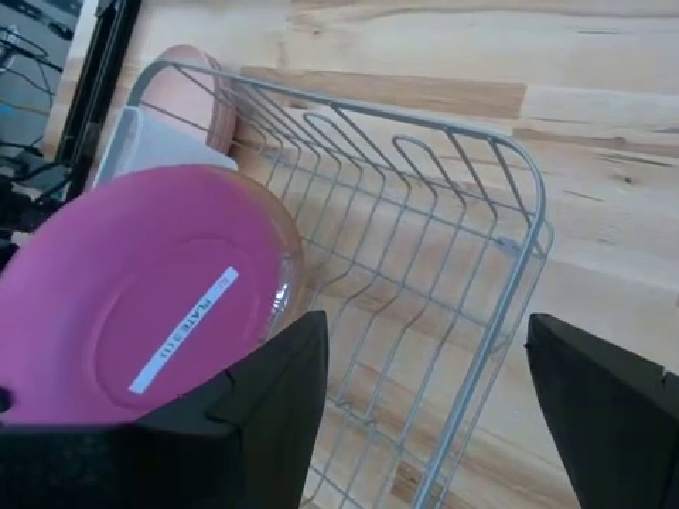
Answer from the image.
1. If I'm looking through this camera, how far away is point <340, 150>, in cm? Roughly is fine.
44 cm.
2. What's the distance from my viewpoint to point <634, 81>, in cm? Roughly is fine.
31 cm.
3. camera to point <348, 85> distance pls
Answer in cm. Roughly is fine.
46 cm.
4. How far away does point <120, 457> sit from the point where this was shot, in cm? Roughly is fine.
4 cm.
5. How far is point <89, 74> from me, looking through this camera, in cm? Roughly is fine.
77 cm.
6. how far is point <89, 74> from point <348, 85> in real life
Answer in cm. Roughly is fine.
52 cm.
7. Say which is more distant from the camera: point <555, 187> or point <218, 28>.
Point <218, 28>.
